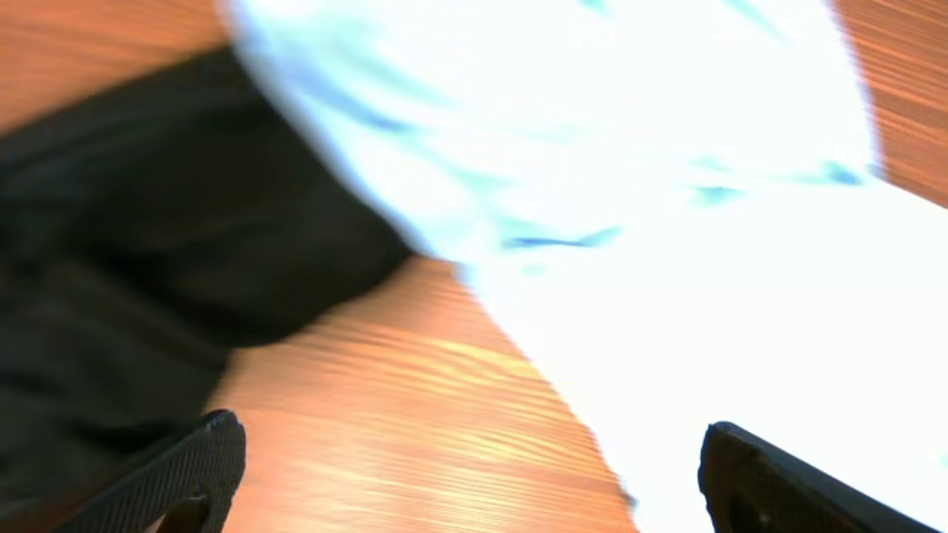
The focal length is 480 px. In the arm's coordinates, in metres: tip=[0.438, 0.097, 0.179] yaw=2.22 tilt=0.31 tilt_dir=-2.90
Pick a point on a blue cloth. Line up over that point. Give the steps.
Blue cloth: at (613, 150)
Going straight down, the gripper lands at: (432, 270)
Error right in the picture ~ 0.103 m
Error up in the picture ~ 0.070 m
Picture right, in the arm's axes = (cos(yaw), sin(yaw)) = (cos(2.22), sin(2.22)) = (-0.605, 0.797)
Picture up, in the arm's axes = (-sin(yaw), cos(yaw)) = (-0.797, -0.605)
Move = error right * picture right + error up * picture up = 0.103 * (-0.605, 0.797) + 0.070 * (-0.797, -0.605) = (-0.118, 0.040) m
Goal = tip + move = (0.438, 0.097) + (-0.118, 0.040) = (0.320, 0.137) m
Length of the move = sqrt((-0.118)**2 + 0.040**2) = 0.125 m
Lined up already (within 0.02 m)? 0.125 >= 0.02, so no
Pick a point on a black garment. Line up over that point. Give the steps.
Black garment: at (188, 237)
Going straight down, the gripper lands at: (432, 270)
Error right in the picture ~ -0.117 m
Error up in the picture ~ 0.022 m
Picture right, in the arm's axes = (cos(yaw), sin(yaw)) = (cos(2.22), sin(2.22)) = (-0.605, 0.797)
Picture up, in the arm's axes = (-sin(yaw), cos(yaw)) = (-0.797, -0.605)
Move = error right * picture right + error up * picture up = -0.117 * (-0.605, 0.797) + 0.022 * (-0.797, -0.605) = (0.053, -0.107) m
Goal = tip + move = (0.438, 0.097) + (0.053, -0.107) = (0.491, -0.010) m
Length of the move = sqrt(0.053**2 + (-0.107)**2) = 0.119 m
Lined up already (within 0.02 m)? 0.119 >= 0.02, so no
